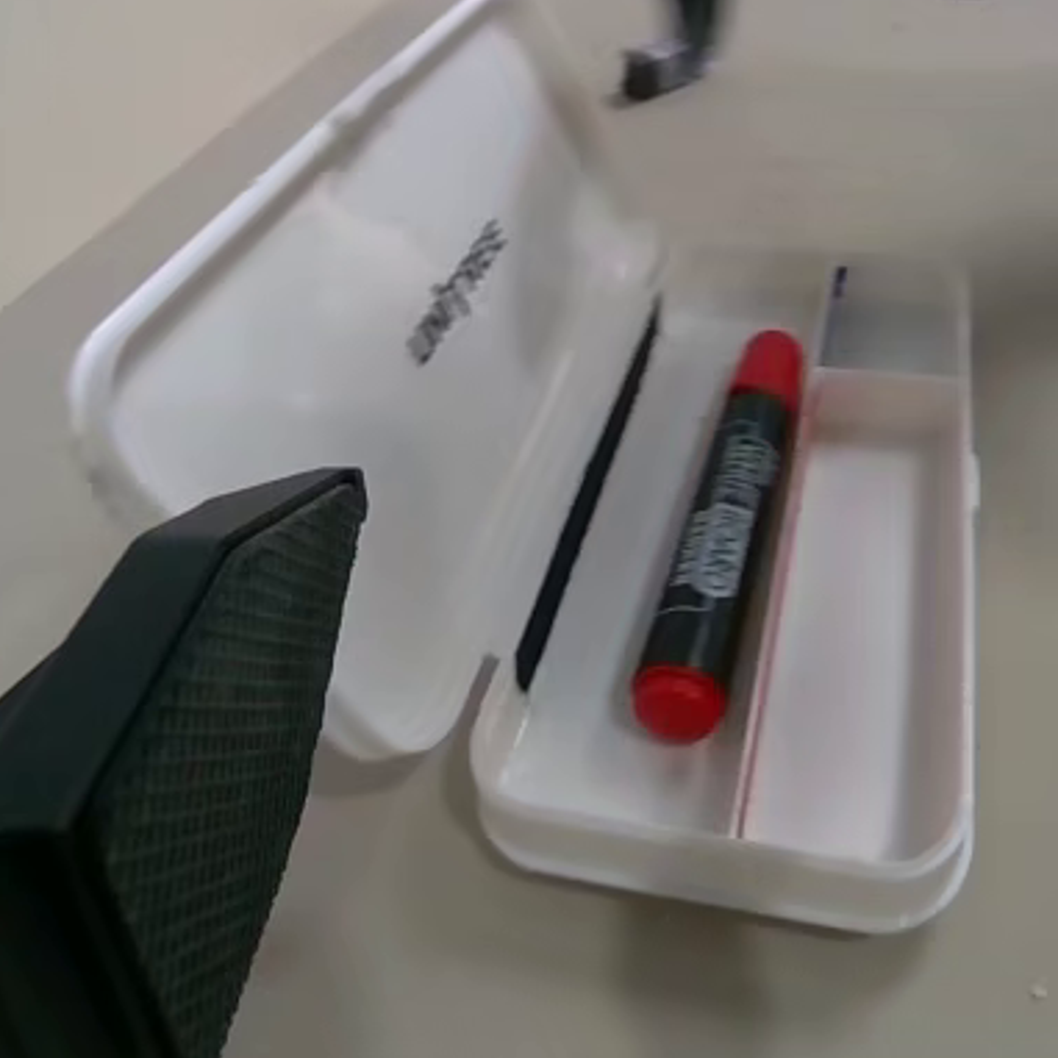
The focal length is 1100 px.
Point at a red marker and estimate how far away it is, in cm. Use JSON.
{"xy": [678, 681], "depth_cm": 20.2}
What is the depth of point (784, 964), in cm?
18.2
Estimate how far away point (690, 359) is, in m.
0.303
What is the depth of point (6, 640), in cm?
23.9
